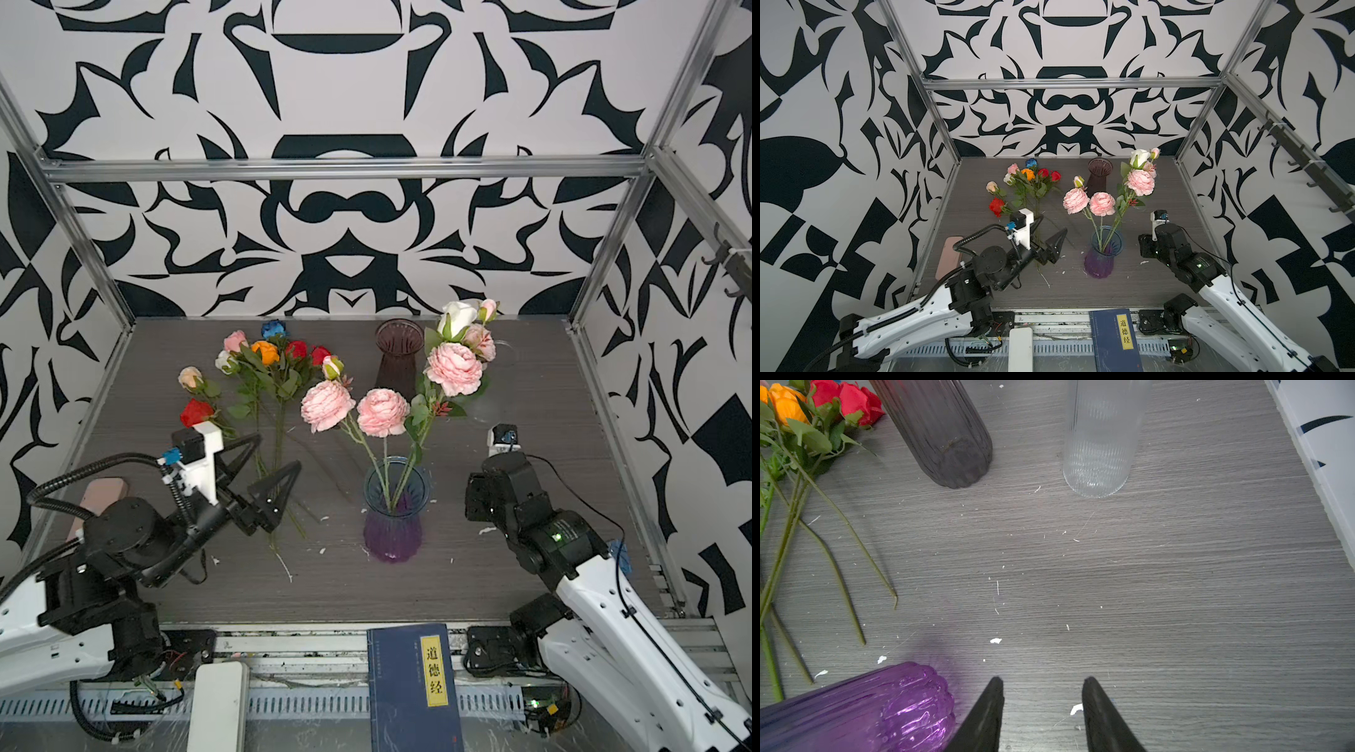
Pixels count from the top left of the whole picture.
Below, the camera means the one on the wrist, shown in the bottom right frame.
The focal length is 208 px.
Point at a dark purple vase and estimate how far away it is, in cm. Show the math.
Location: (940, 434)
Endpoints: (904, 441), (972, 403)
Apparent size = sqrt((972 - 904)**2 + (441 - 403)**2) = 78 px
Real size ~ 8.8 cm
Distance from the camera = focal length * real size / apparent size = 208 * 8.8 / 78 = 23.5 cm
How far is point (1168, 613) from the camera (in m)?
0.218
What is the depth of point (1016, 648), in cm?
22.7
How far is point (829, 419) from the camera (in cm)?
32.6
